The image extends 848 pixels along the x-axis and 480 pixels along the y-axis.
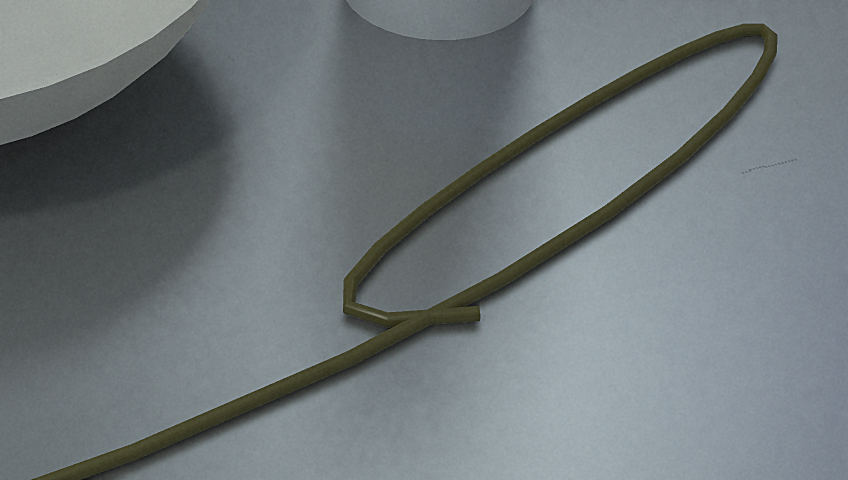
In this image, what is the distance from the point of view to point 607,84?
0.521 m

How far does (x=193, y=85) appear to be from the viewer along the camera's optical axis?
52.1 cm

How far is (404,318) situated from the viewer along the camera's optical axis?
44.9cm

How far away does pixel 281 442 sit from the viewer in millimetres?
422

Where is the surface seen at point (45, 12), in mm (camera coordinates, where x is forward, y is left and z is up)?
(539, 111, 67)

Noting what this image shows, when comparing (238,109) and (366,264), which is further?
(238,109)

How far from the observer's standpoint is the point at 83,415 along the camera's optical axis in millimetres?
427

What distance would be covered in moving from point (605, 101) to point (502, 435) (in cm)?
13.2

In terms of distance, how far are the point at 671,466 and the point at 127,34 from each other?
207 millimetres

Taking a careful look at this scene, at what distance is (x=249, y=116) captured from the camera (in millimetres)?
512

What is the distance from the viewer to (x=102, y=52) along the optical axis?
523 millimetres

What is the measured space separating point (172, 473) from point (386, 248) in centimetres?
8.8

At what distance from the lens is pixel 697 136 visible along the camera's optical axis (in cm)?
50.4

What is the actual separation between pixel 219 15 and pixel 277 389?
15.8cm

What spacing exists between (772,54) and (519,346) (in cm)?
14.2

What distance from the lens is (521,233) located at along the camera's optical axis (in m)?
0.478

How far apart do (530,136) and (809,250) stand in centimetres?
8.2

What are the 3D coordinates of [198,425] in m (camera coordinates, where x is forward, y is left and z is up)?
(0.421, 0.052, -0.043)

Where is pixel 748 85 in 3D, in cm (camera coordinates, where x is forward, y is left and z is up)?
(52.2, -9.2, 4.4)

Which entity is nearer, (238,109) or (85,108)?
(85,108)
